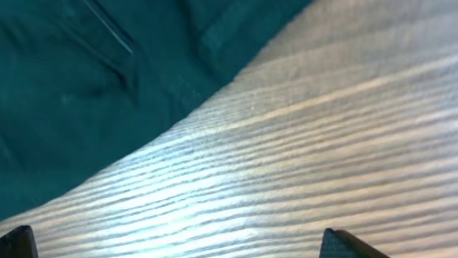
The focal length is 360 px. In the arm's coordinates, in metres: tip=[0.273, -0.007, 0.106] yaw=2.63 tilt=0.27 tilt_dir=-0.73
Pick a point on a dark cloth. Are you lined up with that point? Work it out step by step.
Dark cloth: at (42, 31)
Spot straight below the gripper: (244, 100)
Gap right in the image ≈ -0.116 m
Gap up in the image ≈ 0.035 m
Image right, in the arm's axes = (cos(yaw), sin(yaw)) = (cos(2.63), sin(2.63)) = (-0.872, 0.490)
Image up, in the arm's axes = (-sin(yaw), cos(yaw)) = (-0.490, -0.872)
Move = gap right · image right + gap up · image up = -0.116 · (-0.872, 0.490) + 0.035 · (-0.490, -0.872) = (0.084, -0.087) m
Goal = tip + move = (0.273, -0.007) + (0.084, -0.087) = (0.357, -0.094) m
Length of the move = √(0.084² + (-0.087)²) = 0.121 m
Lined up (within 0.02 m)? 0.121 ≥ 0.02, so no
